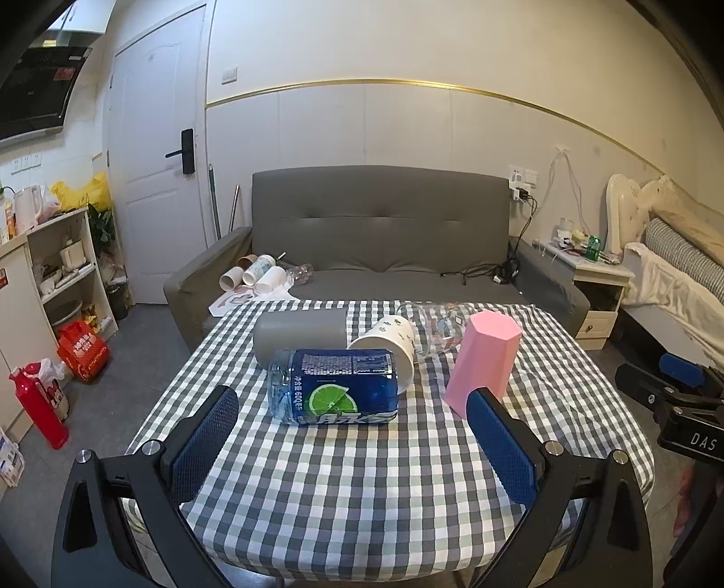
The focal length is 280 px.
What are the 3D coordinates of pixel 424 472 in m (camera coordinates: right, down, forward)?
(0.062, 0.138, 0.202)

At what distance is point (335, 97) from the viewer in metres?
0.99

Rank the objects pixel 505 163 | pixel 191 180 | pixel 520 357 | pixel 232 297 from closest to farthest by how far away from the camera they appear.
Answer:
pixel 520 357 < pixel 232 297 < pixel 505 163 < pixel 191 180

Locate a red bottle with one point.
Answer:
(39, 405)

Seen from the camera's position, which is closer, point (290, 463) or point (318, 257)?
point (290, 463)

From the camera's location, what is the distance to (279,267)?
1.08m

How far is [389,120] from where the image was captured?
1.03 meters

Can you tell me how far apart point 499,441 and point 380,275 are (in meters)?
1.07

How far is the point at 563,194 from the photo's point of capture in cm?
106.3

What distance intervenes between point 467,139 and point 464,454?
1.30 m

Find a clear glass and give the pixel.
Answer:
[437, 328]

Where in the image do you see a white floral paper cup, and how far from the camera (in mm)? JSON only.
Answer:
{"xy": [392, 348], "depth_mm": 263}

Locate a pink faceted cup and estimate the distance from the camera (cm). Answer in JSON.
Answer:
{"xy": [482, 360], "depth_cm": 22.8}

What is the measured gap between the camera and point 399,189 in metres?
1.09

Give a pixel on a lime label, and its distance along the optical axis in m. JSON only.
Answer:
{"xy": [335, 391], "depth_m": 0.224}

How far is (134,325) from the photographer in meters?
1.41

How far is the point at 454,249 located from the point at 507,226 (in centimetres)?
28.9

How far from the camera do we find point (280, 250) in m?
1.21

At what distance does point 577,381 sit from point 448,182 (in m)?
1.02

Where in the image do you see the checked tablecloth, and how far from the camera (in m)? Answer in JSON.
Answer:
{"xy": [362, 475], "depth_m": 0.204}

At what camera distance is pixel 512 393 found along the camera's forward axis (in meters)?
0.28

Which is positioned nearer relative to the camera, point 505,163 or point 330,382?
point 330,382

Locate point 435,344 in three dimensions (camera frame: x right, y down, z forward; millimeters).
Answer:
(104, 43, 333)
